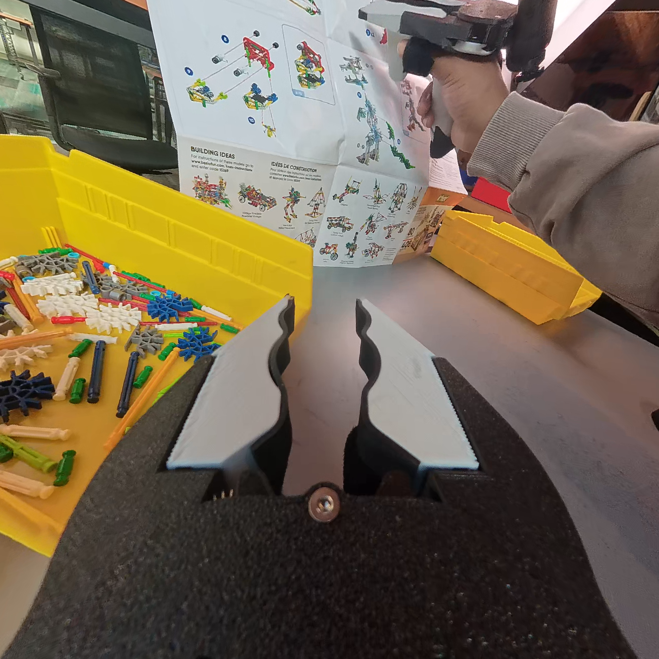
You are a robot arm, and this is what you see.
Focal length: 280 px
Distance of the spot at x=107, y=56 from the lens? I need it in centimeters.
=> 142.9 cm
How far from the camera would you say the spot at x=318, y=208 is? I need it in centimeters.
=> 37.0 cm
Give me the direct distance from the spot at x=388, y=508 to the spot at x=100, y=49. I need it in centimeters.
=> 230.2 cm
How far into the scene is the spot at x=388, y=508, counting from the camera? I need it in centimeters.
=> 5.2 cm
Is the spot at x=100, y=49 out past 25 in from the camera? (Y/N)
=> Y
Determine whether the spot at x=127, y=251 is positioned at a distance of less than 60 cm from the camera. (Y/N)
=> Y
